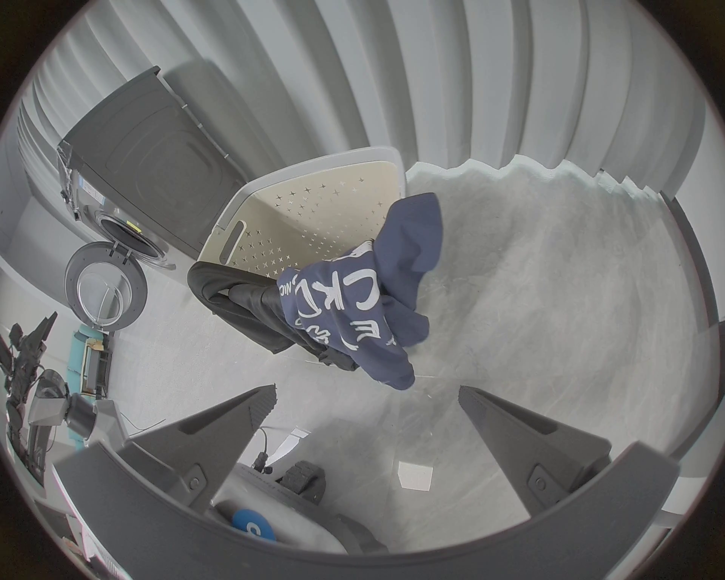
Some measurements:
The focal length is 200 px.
(1) Determine the distance from the point at [449, 323] to the point at [306, 139].
(A) 44 cm (B) 83 cm
Solution: B
(2) What's the range from the camera to the point at [381, 112]?
(A) 49 cm (B) 29 cm (C) 134 cm (D) 81 cm
Solution: A
(3) Give me the range from the camera to the point at [449, 323].
(A) 24 cm (B) 49 cm
Solution: B
(4) What's the straight distance from the point at [381, 112] over to the point at [315, 253]?
(A) 90 cm (B) 51 cm
Solution: B
(5) What is the distance between the camera and the point at [515, 245]?
(A) 52 cm (B) 25 cm
Solution: A
